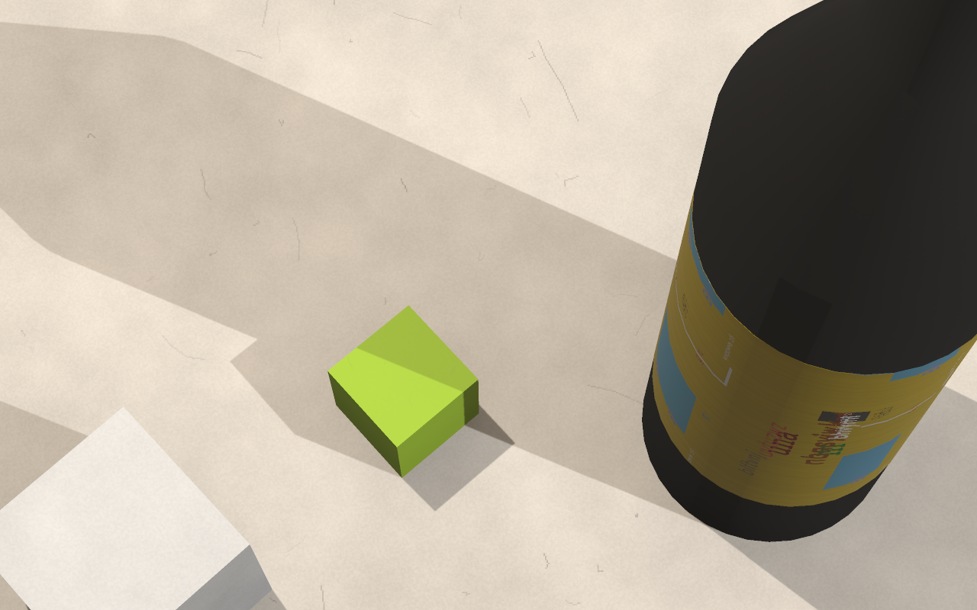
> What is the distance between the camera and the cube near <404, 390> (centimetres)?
Estimated at 52.8 cm.
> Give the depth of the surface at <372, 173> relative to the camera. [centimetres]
That's 59.0 cm.
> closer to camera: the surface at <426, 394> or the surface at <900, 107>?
That would be the surface at <900, 107>.
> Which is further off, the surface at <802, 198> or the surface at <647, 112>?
The surface at <647, 112> is deeper.
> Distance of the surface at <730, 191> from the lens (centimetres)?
About 37.7 cm from the camera.
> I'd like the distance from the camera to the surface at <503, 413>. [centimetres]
Close to 55.9 cm.
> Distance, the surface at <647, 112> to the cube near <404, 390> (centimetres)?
~13.7 cm
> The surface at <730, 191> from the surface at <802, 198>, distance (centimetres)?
Close to 2.1 cm.
